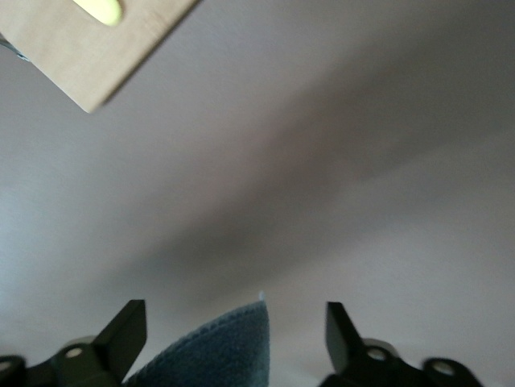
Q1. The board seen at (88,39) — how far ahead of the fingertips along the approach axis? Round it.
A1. To be level with the board seen at (88,39), the gripper must still advance 0.10 metres.

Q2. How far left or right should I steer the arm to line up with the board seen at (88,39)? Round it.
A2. For the fingers to line up with the board seen at (88,39), the hand should shift 0.12 metres to the left.

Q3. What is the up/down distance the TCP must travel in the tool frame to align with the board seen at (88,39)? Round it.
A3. For the arm to point straight at the board seen at (88,39), its up/down shift in the gripper's own frame is 0.17 metres up.

